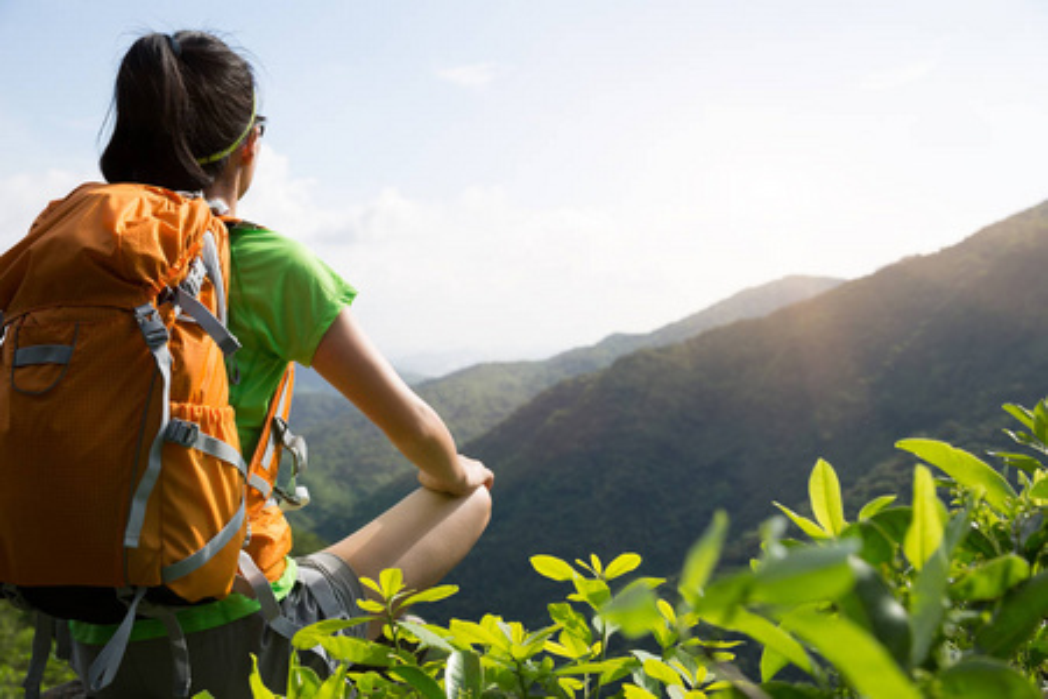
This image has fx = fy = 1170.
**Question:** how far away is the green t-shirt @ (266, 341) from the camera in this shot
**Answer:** I'd say 1.54 metres.

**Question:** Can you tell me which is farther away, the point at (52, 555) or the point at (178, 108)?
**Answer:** That's the point at (178, 108).

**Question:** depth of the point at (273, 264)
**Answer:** It's about 1.52 metres away.

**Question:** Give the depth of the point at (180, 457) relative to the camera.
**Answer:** Looks like 1.38 metres.

